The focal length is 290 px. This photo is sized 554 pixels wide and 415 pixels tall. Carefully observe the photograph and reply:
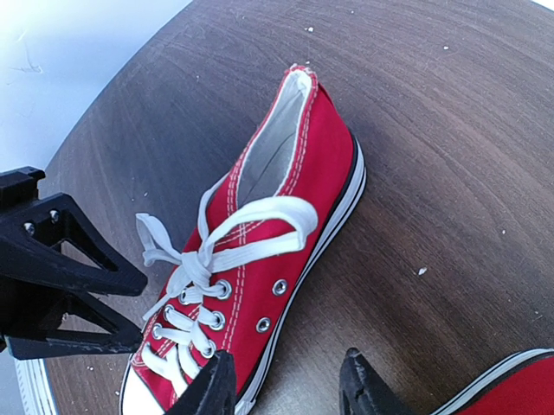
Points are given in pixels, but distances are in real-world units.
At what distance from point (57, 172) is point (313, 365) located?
1.761ft

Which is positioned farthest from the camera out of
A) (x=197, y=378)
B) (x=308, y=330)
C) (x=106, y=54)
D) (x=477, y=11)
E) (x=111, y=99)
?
(x=106, y=54)

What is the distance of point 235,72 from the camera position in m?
0.287

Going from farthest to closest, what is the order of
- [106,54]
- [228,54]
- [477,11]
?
[106,54], [228,54], [477,11]

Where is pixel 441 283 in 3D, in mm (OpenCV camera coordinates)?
(87, 42, 139)

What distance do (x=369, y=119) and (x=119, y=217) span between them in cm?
26.0

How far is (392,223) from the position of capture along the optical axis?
16.4 cm

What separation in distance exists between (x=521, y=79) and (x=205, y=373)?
25.9 centimetres

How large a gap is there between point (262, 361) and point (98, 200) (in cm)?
29.3

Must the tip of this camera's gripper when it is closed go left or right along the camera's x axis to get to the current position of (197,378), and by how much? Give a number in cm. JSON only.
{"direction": "left", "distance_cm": 2.5}

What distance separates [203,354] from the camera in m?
0.130

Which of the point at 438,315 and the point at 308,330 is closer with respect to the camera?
the point at 438,315

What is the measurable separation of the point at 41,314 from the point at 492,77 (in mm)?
333

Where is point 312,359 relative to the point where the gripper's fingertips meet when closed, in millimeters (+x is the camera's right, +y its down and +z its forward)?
(17, 34, 61)

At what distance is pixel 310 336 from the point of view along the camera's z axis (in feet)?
0.523

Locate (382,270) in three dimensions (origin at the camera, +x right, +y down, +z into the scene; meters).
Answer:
(0.057, 0.036, 0.157)

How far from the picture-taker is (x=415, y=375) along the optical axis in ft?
0.415

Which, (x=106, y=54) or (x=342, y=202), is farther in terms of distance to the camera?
(x=106, y=54)

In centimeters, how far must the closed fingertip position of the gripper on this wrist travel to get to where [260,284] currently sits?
4.5

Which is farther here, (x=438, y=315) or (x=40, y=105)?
(x=40, y=105)

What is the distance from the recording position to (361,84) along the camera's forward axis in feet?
0.693

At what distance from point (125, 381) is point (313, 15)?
1.230 feet

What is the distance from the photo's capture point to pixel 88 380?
0.220 metres

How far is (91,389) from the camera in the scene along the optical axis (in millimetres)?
215

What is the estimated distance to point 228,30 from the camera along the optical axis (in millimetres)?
337

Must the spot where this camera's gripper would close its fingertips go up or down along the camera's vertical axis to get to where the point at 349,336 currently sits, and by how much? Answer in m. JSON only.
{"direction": "down", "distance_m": 0.019}

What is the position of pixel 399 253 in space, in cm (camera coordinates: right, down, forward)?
(6.7, 2.7, 15.6)
